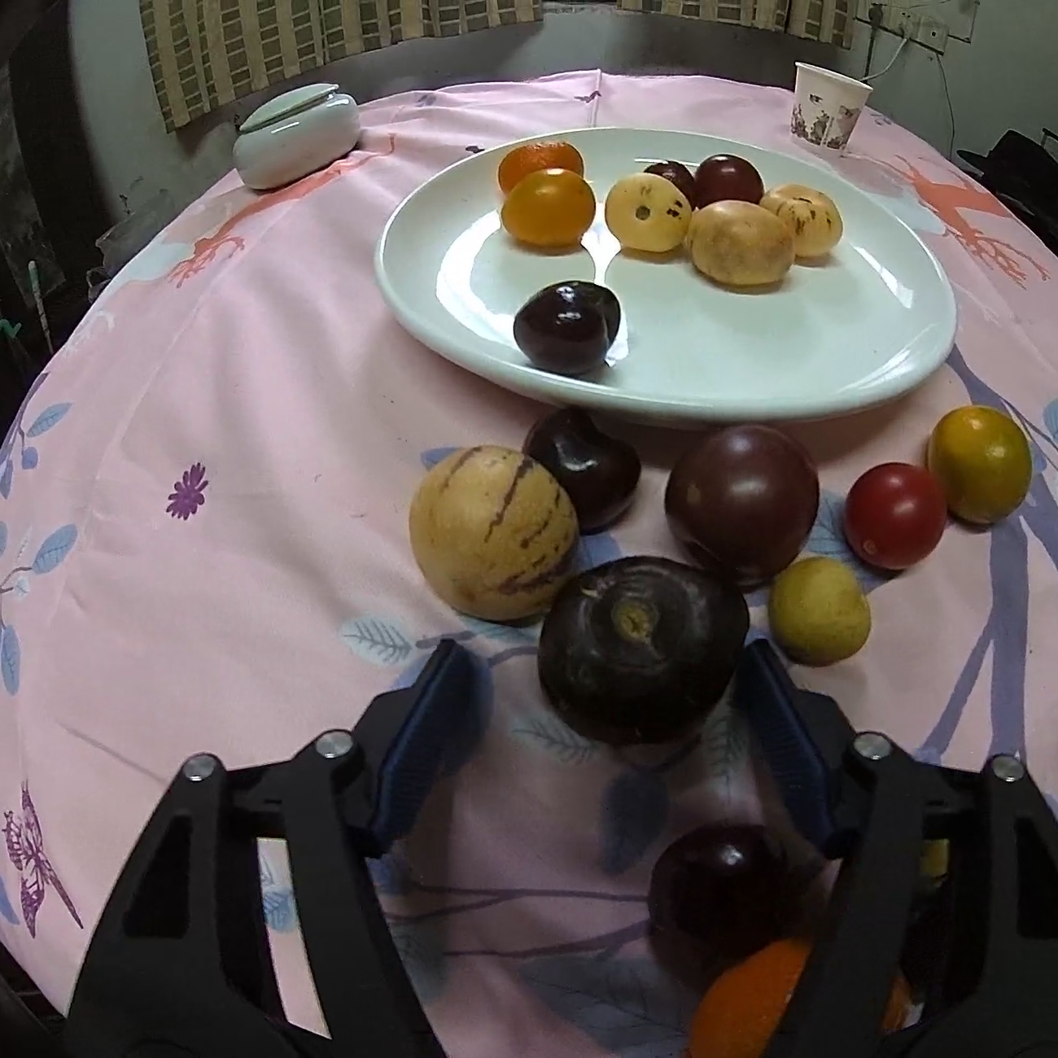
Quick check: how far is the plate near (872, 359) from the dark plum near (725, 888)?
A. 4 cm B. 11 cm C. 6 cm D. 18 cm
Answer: D
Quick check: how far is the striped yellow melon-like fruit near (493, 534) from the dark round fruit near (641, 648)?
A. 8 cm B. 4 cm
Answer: B
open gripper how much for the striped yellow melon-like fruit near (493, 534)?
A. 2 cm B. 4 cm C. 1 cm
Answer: B
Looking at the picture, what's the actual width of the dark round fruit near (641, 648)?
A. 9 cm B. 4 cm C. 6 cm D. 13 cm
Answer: B
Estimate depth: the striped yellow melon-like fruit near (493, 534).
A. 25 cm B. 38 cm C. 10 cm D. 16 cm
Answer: C
